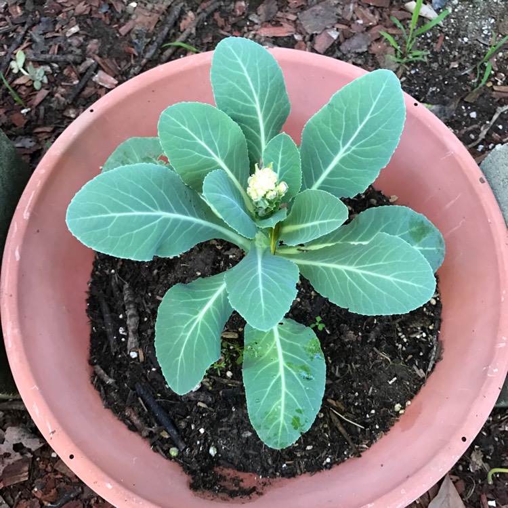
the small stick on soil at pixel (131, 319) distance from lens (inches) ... 30
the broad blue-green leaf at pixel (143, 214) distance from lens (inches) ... 25
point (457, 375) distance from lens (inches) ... 28
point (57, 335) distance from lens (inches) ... 28
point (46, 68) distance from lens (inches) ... 37
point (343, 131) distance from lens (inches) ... 26
